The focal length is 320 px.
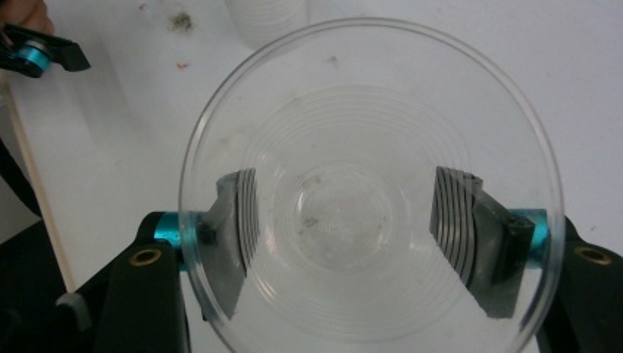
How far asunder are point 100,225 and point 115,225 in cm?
1.2

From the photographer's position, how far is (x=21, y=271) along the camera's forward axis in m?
0.349

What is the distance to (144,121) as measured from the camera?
0.271m

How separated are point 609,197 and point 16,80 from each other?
50.0cm

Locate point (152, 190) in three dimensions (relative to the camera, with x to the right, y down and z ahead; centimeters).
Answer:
(-12.3, 1.1, 24.6)

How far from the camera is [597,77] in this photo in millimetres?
248

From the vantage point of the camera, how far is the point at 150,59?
11.69 inches

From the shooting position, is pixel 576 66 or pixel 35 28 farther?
pixel 576 66

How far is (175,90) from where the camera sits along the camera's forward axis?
0.280m

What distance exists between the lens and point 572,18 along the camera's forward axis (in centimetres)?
27.1

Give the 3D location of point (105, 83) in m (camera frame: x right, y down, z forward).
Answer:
(-0.189, -0.085, 0.291)

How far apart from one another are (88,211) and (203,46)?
0.172 meters

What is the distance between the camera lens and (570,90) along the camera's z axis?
0.246 m

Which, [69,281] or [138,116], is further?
[138,116]

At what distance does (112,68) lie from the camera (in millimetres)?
298

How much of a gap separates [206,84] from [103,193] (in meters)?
0.122

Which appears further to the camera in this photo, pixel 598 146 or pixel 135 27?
pixel 135 27

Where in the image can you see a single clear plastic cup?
(372,199)
